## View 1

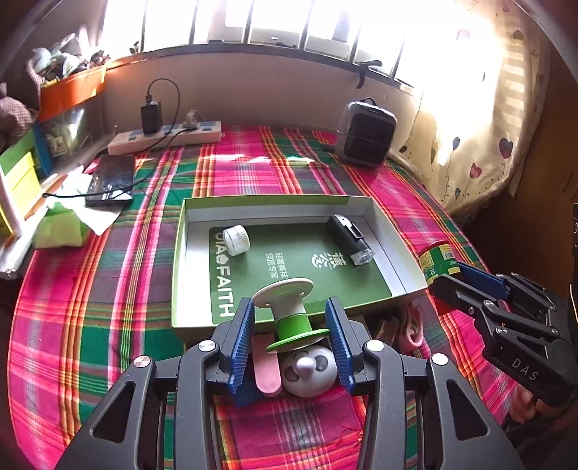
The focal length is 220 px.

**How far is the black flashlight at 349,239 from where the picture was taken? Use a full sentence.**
The range from the camera to the black flashlight at 349,239 is 9.5 inches.

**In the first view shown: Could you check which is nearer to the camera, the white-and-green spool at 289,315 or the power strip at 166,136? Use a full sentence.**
In the depth comparison of the white-and-green spool at 289,315 and the power strip at 166,136, the closer one is the white-and-green spool.

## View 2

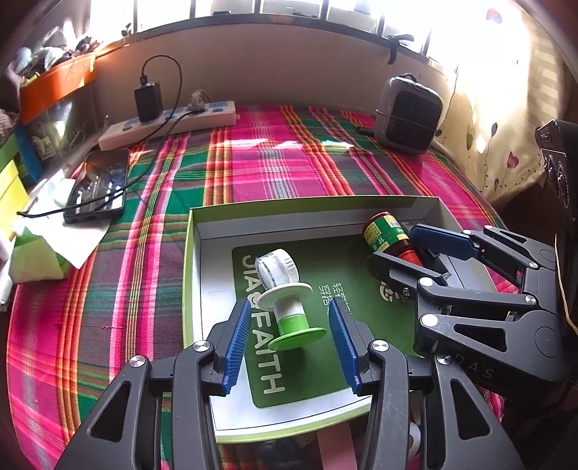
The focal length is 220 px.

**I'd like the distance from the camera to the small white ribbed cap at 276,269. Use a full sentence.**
The estimated depth of the small white ribbed cap at 276,269 from the camera is 5.2 inches.

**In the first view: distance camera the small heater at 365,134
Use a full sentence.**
The picture puts the small heater at 365,134 at a depth of 14.9 inches.

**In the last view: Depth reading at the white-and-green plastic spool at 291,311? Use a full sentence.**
The scene depth at the white-and-green plastic spool at 291,311 is 4.6 inches.

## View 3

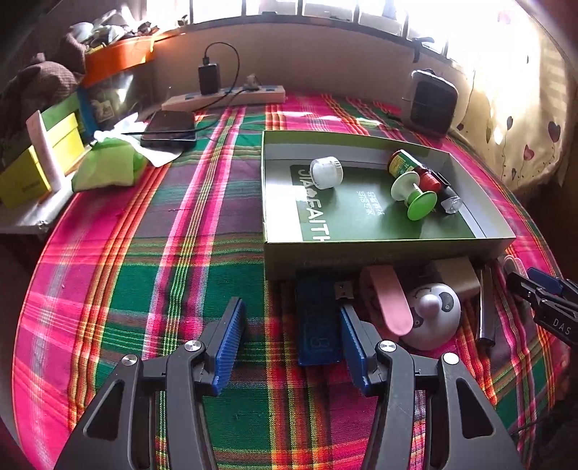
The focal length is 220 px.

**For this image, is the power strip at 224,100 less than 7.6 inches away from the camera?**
nope

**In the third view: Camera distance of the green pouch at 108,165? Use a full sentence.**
The distance between the lens and the green pouch at 108,165 is 6.5 inches.

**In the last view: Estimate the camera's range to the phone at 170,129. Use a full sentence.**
The scene depth at the phone at 170,129 is 9.5 inches.

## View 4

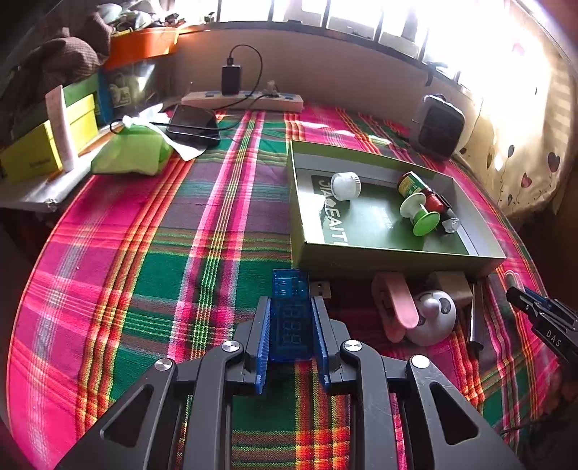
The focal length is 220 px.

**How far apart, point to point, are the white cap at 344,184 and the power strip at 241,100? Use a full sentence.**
Taking depth into account, the white cap at 344,184 and the power strip at 241,100 are 12.3 inches apart.

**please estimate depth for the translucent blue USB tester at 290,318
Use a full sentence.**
The distance between the camera and the translucent blue USB tester at 290,318 comes out to 4.5 inches.

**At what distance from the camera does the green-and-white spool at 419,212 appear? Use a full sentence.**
The estimated depth of the green-and-white spool at 419,212 from the camera is 7.4 inches.

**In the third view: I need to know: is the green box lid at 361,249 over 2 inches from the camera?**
yep

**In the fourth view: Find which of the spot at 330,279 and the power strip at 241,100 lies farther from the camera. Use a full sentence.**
Of the two, the spot at 330,279 and the power strip at 241,100, the farther is the power strip at 241,100.

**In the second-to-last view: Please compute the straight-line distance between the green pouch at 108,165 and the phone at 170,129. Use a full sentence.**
The real-world distance between the green pouch at 108,165 and the phone at 170,129 is approximately 4.4 inches.

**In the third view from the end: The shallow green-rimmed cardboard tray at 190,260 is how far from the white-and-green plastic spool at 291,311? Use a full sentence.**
The Euclidean distance from the white-and-green plastic spool at 291,311 to the shallow green-rimmed cardboard tray at 190,260 measures 2.7 inches.

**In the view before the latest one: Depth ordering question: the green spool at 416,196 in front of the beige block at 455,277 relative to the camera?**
nope

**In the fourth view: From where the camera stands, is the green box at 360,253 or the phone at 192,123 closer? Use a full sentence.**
In the comparison between the green box at 360,253 and the phone at 192,123, the closer to the camera is the green box.

